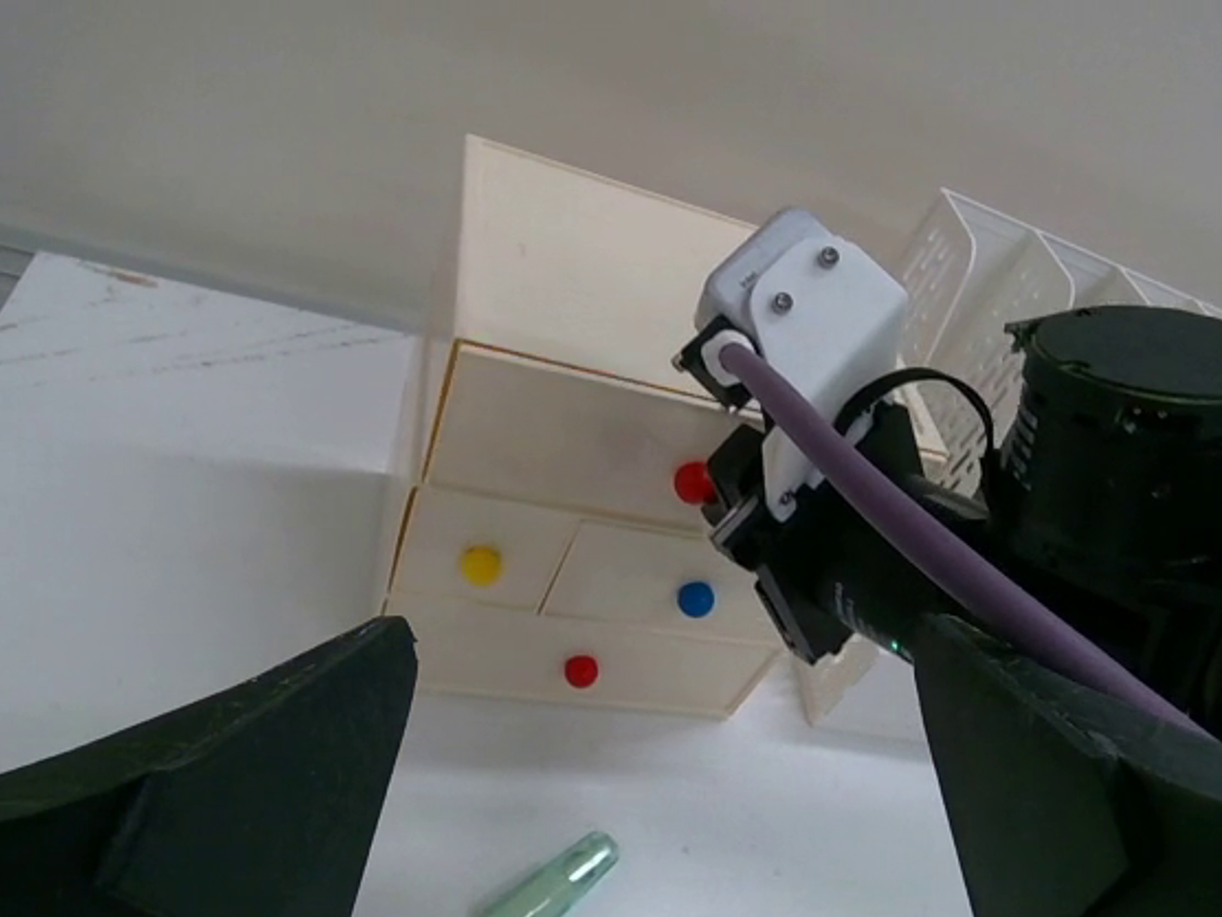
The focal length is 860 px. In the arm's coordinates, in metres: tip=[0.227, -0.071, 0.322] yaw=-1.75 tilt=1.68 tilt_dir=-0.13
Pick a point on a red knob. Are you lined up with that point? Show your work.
Red knob: pixel (581, 669)
Going straight down, the gripper lands: below the image
Offset right in the image ≈ 0.054 m
Offset up in the image ≈ 0.199 m
Image right, in the arm's axes = (cos(yaw), sin(yaw)) = (cos(-1.75), sin(-1.75)) = (-0.178, -0.984)
Image up, in the arm's axes = (-sin(yaw), cos(yaw)) = (0.984, -0.178)
Move = offset right × image right + offset up × image up = 0.054 × (-0.178, -0.984) + 0.199 × (0.984, -0.178) = (0.186, -0.089) m
New position = tip + move = (0.227, -0.071) + (0.186, -0.089) = (0.413, -0.160) m
Distance to move = √(0.186² + (-0.089)²) = 0.206 m
Lined up (within 0.02 m)? 0.206 ≥ 0.02, so no
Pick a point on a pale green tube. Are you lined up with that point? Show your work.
Pale green tube: pixel (521, 913)
Going straight down, the gripper lands: below the image
Offset right in the image ≈ 0.047 m
Offset up in the image ≈ 0.076 m
Image right, in the arm's axes = (cos(yaw), sin(yaw)) = (cos(-1.75), sin(-1.75)) = (-0.178, -0.984)
Image up, in the arm's axes = (-sin(yaw), cos(yaw)) = (0.984, -0.178)
Move = offset right × image right + offset up × image up = 0.047 × (-0.178, -0.984) + 0.076 × (0.984, -0.178) = (0.066, -0.060) m
New position = tip + move = (0.227, -0.071) + (0.066, -0.060) = (0.293, -0.131) m
Distance to move = √(0.066² + (-0.060)²) = 0.089 m
Lined up (within 0.02 m)? 0.089 ≥ 0.02, so no
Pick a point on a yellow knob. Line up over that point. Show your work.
Yellow knob: pixel (482, 561)
Going straight down, the gripper lands: below the image
Offset right in the image ≈ -0.018 m
Offset up in the image ≈ 0.184 m
Image right, in the arm's axes = (cos(yaw), sin(yaw)) = (cos(-1.75), sin(-1.75)) = (-0.178, -0.984)
Image up, in the arm's axes = (-sin(yaw), cos(yaw)) = (0.984, -0.178)
Move = offset right × image right + offset up × image up = -0.018 × (-0.178, -0.984) + 0.184 × (0.984, -0.178) = (0.184, -0.015) m
New position = tip + move = (0.227, -0.071) + (0.184, -0.015) = (0.411, -0.086) m
Distance to move = √(0.184² + (-0.015)²) = 0.185 m
Lined up before moving (within 0.02 m)? 0.185 ≥ 0.02, so no
